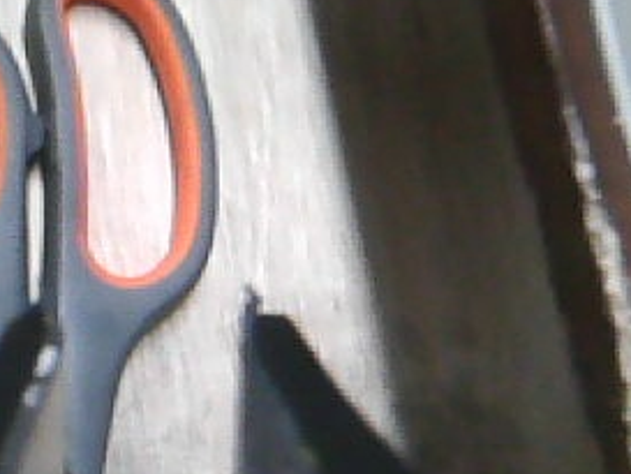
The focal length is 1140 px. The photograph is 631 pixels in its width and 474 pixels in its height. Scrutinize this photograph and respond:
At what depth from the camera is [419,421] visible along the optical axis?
0.793ft

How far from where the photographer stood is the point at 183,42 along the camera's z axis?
0.229 m

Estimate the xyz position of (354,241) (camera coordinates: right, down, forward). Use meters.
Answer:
(0.008, 0.001, 0.245)

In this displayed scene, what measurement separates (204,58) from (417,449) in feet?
0.294

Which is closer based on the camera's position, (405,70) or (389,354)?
(389,354)

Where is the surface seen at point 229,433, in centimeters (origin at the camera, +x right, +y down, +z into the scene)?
(-1.7, 3.7, 22.3)

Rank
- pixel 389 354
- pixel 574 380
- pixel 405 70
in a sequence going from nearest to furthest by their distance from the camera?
1. pixel 574 380
2. pixel 389 354
3. pixel 405 70

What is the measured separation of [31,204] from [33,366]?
0.383 ft

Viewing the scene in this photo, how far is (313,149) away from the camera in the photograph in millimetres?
246

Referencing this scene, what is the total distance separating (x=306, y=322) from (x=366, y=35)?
0.068m

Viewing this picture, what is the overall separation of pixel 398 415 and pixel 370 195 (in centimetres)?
4.5

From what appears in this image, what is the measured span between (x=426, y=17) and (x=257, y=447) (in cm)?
19.2

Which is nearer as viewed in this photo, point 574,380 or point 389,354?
point 574,380

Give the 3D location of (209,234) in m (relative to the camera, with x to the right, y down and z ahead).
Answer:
(-0.020, 0.000, 0.222)

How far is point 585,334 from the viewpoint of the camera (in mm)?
165

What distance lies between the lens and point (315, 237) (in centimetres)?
24.1

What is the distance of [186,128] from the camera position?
22.7 centimetres

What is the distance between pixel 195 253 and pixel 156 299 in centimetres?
1.2

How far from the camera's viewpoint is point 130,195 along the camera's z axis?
0.733 ft

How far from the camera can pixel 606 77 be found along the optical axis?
168 millimetres

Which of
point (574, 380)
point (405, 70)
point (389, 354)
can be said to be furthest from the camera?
point (405, 70)

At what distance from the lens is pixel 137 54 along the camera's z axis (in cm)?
23.1
